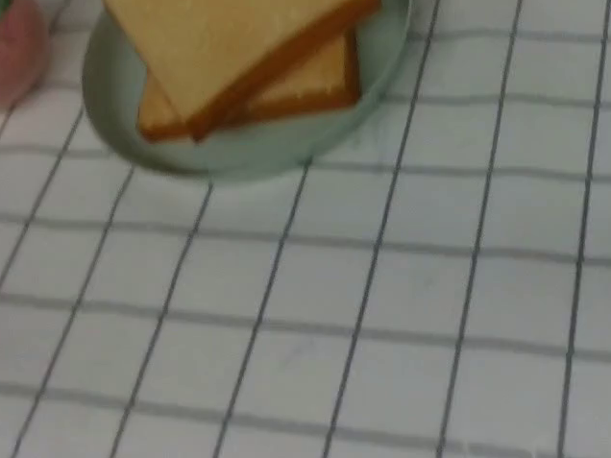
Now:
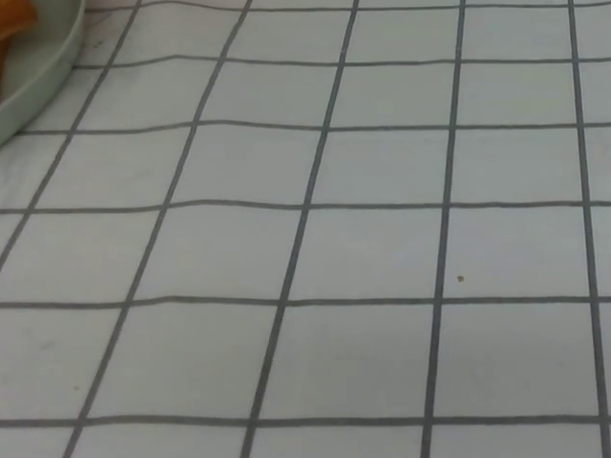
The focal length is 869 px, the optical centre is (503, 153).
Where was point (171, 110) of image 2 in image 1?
[482, 84]
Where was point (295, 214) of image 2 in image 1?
[581, 185]
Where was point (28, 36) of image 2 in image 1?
[364, 13]
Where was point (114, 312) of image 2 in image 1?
[468, 260]
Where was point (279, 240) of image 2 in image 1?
[571, 207]
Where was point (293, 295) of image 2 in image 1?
[587, 255]
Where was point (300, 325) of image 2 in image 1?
[594, 282]
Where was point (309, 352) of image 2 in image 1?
[603, 300]
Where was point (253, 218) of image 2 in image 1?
[551, 186]
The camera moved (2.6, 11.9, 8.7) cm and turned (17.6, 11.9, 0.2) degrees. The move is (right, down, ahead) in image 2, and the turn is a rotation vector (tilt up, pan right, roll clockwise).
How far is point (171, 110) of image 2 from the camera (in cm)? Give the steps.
Same point in image 1: (482, 84)
Lens distortion: small
With the camera's turn undone = (482, 84) rotated by (-17.6, -11.9, -0.2) degrees = (294, 358)
Disparity in y = 358 − 110 = 248 px
Pixels from centre = 358 − 153 = 205 px
Depth = (focal length × move down − pixels from centre × move ahead) / disparity = (869 × 11.9 − 205 × 8.7) / 248 = (10341.1 − 1783.5) / 248 = 8557.6 / 248 = 34.5 cm
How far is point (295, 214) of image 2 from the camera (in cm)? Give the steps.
Same point in image 1: (581, 185)
Lens distortion: small
With the camera's turn undone = (581, 185) rotated by (-17.6, -11.9, -0.2) degrees = (398, 466)
Disparity in y = 466 − 214 = 252 px
Pixels from centre = 466 − 153 = 313 px
Depth = (focal length × move down − pixels from centre × move ahead) / disparity = (869 × 11.9 − 313 × 8.7) / 252 = (10341.1 − 2723.1) / 252 = 7618 / 252 = 30.2 cm
